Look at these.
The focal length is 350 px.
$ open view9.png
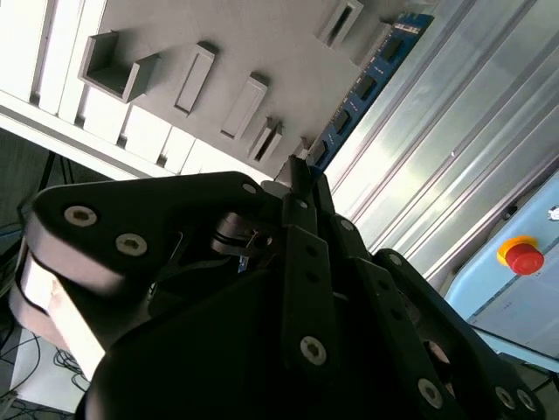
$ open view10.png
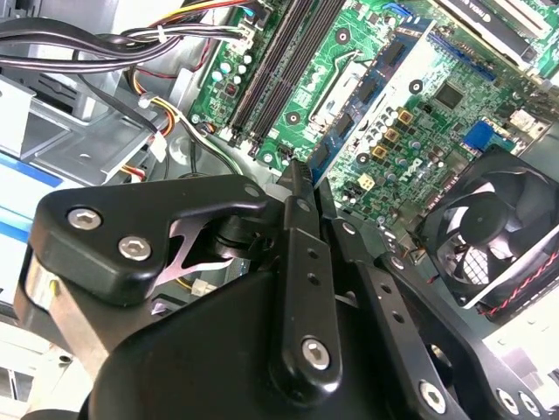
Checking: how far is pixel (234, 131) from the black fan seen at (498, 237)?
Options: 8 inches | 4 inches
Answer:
8 inches
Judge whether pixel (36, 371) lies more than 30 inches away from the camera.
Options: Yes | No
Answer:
No
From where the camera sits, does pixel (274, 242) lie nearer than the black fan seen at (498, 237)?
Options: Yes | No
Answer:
Yes
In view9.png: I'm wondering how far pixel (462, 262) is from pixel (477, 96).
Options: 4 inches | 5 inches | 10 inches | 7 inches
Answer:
7 inches
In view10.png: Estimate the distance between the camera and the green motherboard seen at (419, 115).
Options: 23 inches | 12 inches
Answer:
12 inches
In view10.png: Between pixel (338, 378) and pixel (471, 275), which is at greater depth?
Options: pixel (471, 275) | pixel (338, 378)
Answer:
pixel (471, 275)
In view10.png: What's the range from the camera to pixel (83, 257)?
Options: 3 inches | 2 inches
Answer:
3 inches
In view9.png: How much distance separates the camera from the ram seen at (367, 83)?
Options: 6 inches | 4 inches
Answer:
6 inches
